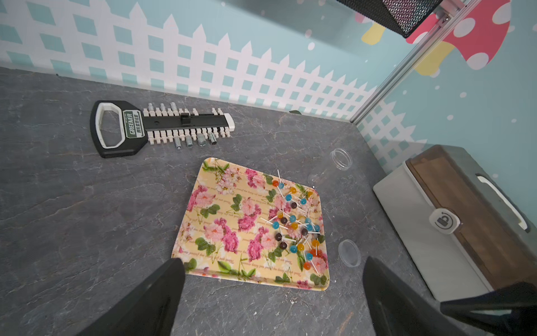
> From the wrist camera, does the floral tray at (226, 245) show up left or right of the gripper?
The answer is left.
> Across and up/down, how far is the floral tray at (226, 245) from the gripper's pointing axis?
It's 80 mm to the left and 189 mm down in the gripper's frame.
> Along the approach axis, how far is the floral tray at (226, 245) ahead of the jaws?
It's 176 mm.
